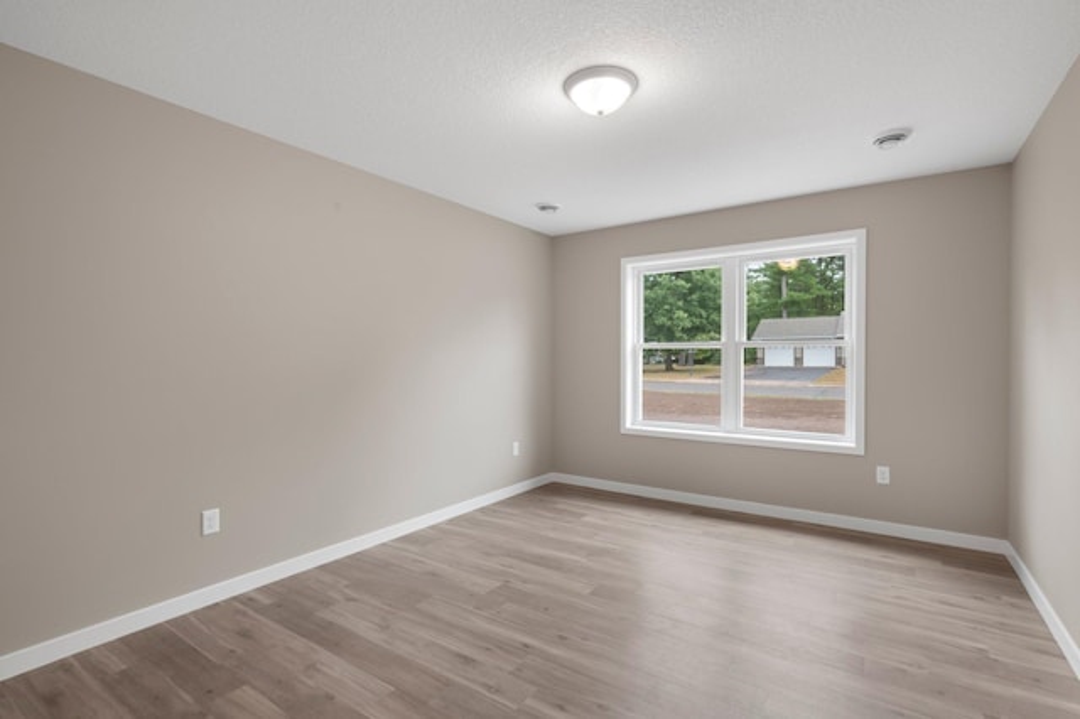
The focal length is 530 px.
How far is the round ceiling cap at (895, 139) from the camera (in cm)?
295.9
